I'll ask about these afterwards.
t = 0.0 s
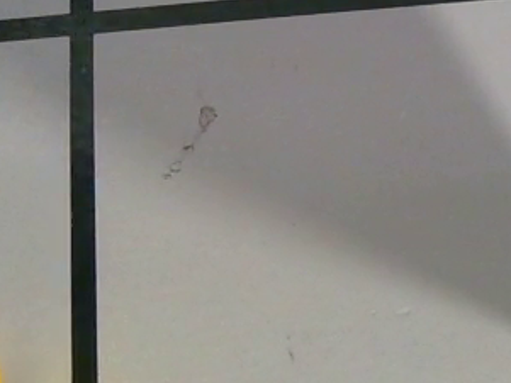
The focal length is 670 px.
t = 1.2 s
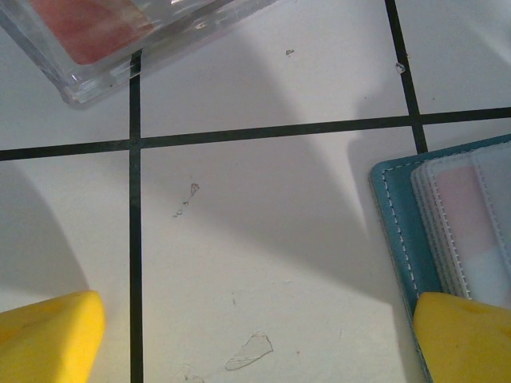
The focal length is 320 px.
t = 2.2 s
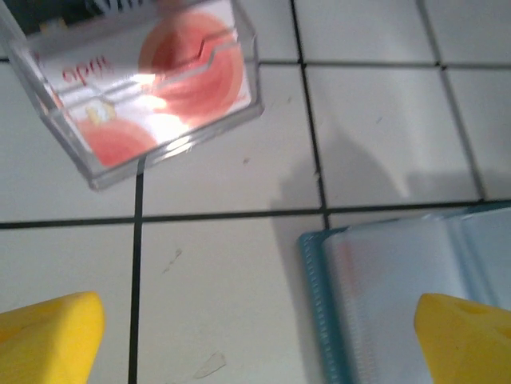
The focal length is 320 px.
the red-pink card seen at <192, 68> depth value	15.1cm.
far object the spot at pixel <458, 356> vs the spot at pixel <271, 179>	The spot at pixel <271, 179>.
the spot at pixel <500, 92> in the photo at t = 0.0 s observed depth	10.4cm.
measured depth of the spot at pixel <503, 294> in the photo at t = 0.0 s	10.0cm.
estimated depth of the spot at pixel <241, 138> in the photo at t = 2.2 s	18.3cm.
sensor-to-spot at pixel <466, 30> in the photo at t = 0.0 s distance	10.6cm.
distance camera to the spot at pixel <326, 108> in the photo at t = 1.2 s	11.3cm.
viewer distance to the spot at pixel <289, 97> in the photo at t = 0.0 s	10.7cm.
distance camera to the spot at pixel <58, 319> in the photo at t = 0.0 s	10.7cm.
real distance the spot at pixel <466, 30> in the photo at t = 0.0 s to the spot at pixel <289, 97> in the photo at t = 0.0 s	3.1cm.
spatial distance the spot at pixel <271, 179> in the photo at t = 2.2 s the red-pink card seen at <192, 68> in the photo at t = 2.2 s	7.1cm.
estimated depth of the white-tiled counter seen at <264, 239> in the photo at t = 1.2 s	10.3cm.
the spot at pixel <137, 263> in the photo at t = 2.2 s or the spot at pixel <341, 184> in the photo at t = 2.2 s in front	The spot at pixel <137, 263> in the photo at t = 2.2 s.
